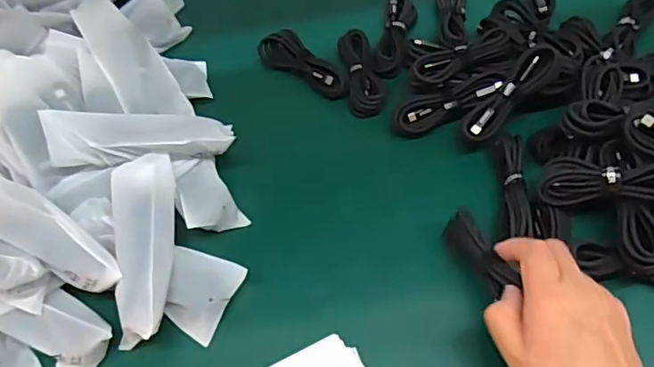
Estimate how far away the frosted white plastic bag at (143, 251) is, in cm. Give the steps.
Edge pixels: (143, 155), (143, 340)
Physical span ≈ 14.5 cm
Apparent span = 340 - 155 = 185 px
Focal length ≈ 520 px
Depth = focal length · physical span / apparent span = 520 · 14.5 / 185 = 40.8 cm
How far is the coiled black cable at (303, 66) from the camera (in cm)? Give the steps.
Edge pixels: (258, 45), (346, 91)
Physical span ≈ 10.4 cm
Apparent span = √((346 - 258)² + (91 - 45)²) = 99 px
Depth = focal length · physical span / apparent span = 520 · 10.4 / 99 = 54.6 cm
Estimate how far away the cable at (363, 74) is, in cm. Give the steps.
Edge pixels: (354, 28), (371, 117)
Physical span ≈ 9.1 cm
Apparent span = √((371 - 354)² + (117 - 28)²) = 91 px
Depth = focal length · physical span / apparent span = 520 · 9.1 / 91 = 52.0 cm
